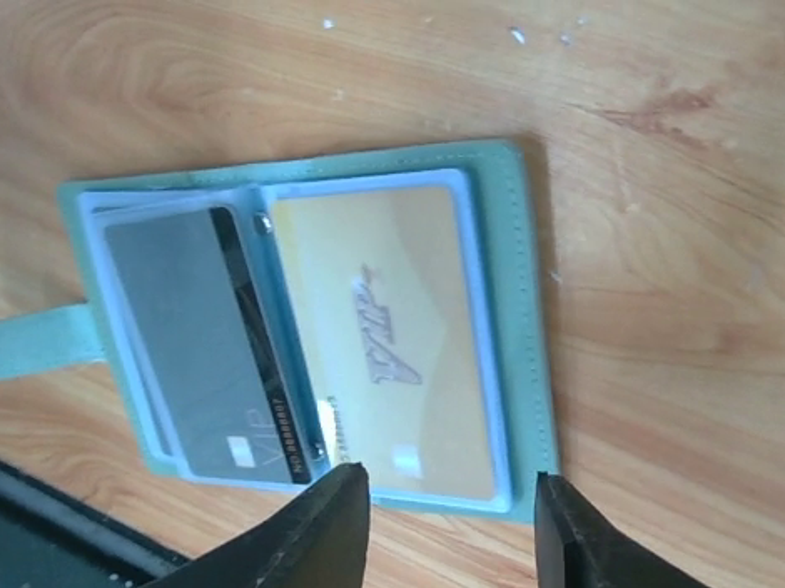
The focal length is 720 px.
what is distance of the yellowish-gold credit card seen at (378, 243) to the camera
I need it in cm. 18.1 centimeters
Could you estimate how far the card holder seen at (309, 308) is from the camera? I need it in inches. 7.8 inches
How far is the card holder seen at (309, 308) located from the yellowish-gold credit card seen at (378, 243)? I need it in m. 0.031 meters
